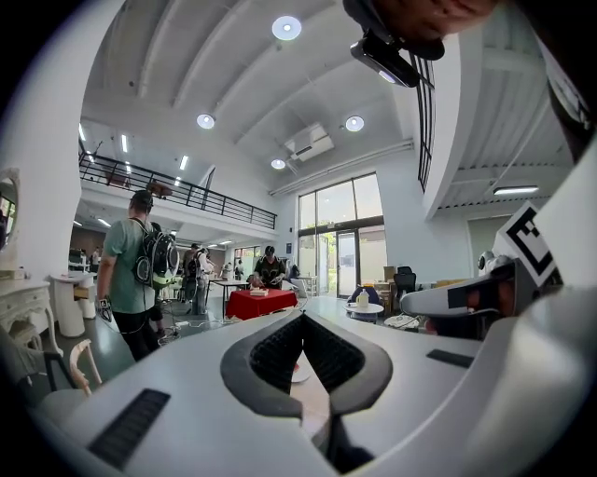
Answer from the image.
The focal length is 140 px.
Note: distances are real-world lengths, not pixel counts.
distance from point (270, 213) to point (241, 150) is roughly 3.09 m
The estimated depth of point (352, 117) from the camera is 2.91 m.
The depth of point (376, 276) is 3.99 m.
Depth comparison of point (181, 315) and point (241, 150): the farther is point (241, 150).
